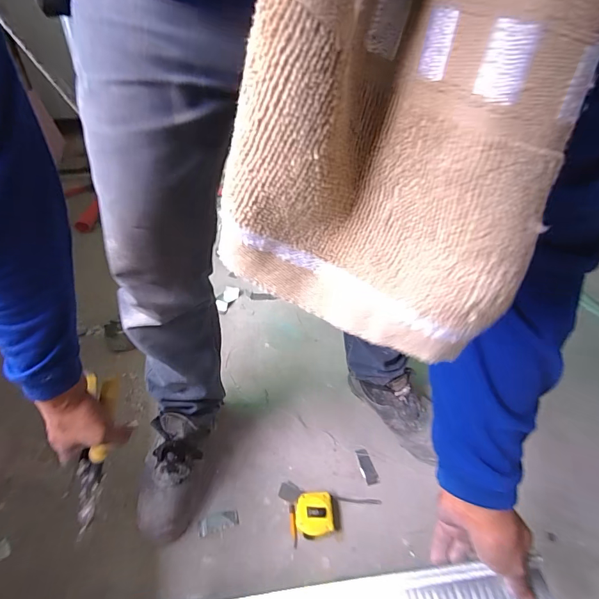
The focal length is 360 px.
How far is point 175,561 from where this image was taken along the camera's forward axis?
595 mm

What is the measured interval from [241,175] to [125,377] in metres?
0.899

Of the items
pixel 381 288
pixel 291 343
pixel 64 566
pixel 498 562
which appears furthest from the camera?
pixel 291 343

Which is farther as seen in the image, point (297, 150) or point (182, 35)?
point (182, 35)

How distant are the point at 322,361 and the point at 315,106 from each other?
34.54 inches

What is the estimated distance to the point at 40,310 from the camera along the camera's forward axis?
328mm

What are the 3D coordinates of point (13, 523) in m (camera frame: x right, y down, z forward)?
(-0.489, 0.384, 0.618)

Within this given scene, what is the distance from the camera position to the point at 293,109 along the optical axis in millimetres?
89

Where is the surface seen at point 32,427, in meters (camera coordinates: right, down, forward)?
(-0.533, 0.256, 0.721)

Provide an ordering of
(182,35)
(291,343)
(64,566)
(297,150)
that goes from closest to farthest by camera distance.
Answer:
(297,150) → (182,35) → (64,566) → (291,343)

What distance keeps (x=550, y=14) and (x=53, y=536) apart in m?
0.853

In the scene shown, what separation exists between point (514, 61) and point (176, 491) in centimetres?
71.7

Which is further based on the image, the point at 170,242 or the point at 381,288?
the point at 170,242

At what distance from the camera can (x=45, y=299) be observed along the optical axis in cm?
32.6

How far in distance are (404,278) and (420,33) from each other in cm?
6.5

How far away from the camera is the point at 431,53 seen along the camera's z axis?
0.291 feet

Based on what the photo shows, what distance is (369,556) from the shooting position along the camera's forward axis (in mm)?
626

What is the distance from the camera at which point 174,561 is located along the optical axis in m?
0.595

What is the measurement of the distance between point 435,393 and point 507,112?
0.944ft

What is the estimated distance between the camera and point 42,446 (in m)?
0.706

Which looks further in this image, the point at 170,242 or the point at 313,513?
the point at 313,513

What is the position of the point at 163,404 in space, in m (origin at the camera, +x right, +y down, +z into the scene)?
(-0.243, 0.188, 0.646)

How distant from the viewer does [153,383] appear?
65.8cm
